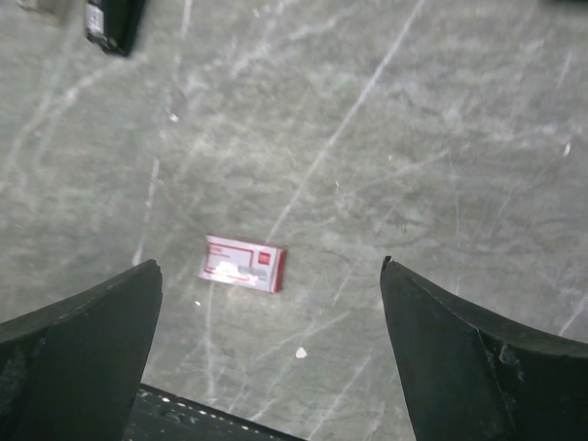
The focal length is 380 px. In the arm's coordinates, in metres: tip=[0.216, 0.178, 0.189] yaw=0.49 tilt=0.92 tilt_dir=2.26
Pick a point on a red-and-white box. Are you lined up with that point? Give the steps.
Red-and-white box: pixel (238, 262)
Spot straight below the gripper: (334, 247)
Gap right in the picture ≈ -0.080 m
Gap up in the picture ≈ -0.013 m
Picture right, in the arm's axes = (cos(yaw), sin(yaw)) = (cos(0.49), sin(0.49)) = (0.882, 0.471)
Picture up, in the arm's axes = (-sin(yaw), cos(yaw)) = (-0.471, 0.882)
Move = gap right × picture right + gap up × picture up = -0.080 × (0.882, 0.471) + (-0.013) × (-0.471, 0.882) = (-0.064, -0.049) m
Target = tip + move = (0.216, 0.178) + (-0.064, -0.049) = (0.152, 0.129) m
Length of the move = √((-0.064)² + (-0.049)²) = 0.081 m
Lined up (within 0.02 m)? 0.081 ≥ 0.02, so no
